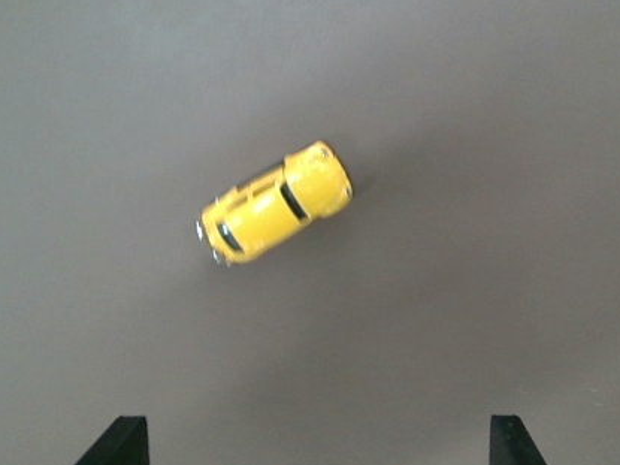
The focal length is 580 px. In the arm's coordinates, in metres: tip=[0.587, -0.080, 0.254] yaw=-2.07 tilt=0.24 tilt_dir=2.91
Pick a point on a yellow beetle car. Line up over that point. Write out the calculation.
Yellow beetle car: pixel (304, 189)
Going straight down, the gripper lands at: (317, 192)
Gap right in the picture ≈ -0.009 m
Gap up in the picture ≈ 0.003 m
Picture right, in the arm's axes = (cos(yaw), sin(yaw)) = (cos(-2.07), sin(-2.07)) = (-0.479, -0.878)
Picture up, in the arm's axes = (-sin(yaw), cos(yaw)) = (0.878, -0.479)
Move = gap right * picture right + gap up * picture up = -0.009 * (-0.479, -0.878) + 0.003 * (0.878, -0.479) = (0.007, 0.006) m
Target = tip + move = (0.587, -0.080) + (0.007, 0.006) = (0.594, -0.074) m
Length of the move = sqrt(0.007^2 + 0.006^2) = 0.009 m
Lined up before the move (within 0.02 m)? 0.009 < 0.02, so yes
